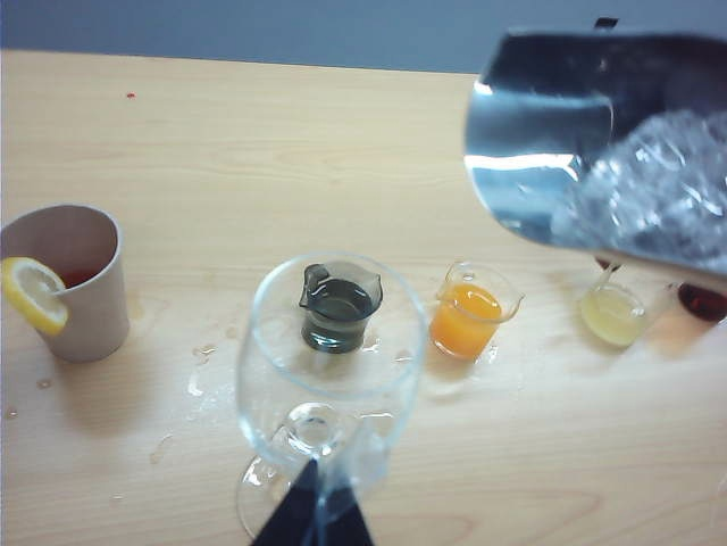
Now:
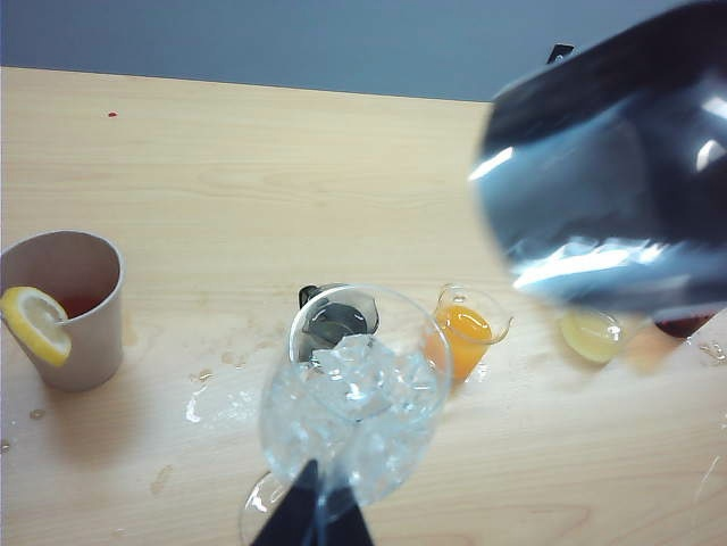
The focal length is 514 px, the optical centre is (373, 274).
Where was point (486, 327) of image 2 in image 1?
[496, 305]
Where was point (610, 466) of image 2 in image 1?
[625, 453]
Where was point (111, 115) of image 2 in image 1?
[129, 96]
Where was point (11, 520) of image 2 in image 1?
[14, 485]
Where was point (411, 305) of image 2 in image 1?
[422, 284]
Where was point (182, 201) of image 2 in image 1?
[194, 179]
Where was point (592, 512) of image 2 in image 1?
[603, 499]
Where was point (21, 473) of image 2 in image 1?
[25, 440]
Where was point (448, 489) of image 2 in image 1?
[450, 470]
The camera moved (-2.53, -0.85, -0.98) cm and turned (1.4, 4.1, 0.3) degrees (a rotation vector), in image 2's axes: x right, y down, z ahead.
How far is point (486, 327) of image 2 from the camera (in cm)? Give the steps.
In image 1: (496, 305)
Lens distortion: small
Without the rotation = (496, 305) rotated by (-1.4, -4.1, -0.3) degrees = (458, 317)
Disparity in x = 458 - 486 = -28 px
Pixels from centre = 458 - 373 = 85 px
Depth = (focal length * move right - pixels from centre * move ahead) / disparity = (514 * (-2.53) - 85 * (-0.98)) / (-28) = (-1300.42 - (-83.3)) / (-28) = -1217.12 / (-28) = 43.5 cm
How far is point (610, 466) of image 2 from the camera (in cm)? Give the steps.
In image 1: (625, 453)
Lens distortion: small
Without the rotation = (625, 453) rotated by (-1.4, -4.1, -0.3) degrees = (584, 460)
Disparity in x = 584 - 610 = -26 px
Pixels from centre = 584 - 373 = 211 px
Depth = (focal length * move right - pixels from centre * move ahead) / disparity = (514 * (-2.53) - 211 * (-0.98)) / (-26) = (-1300.42 - (-206.78)) / (-26) = -1093.64 / (-26) = 42.1 cm
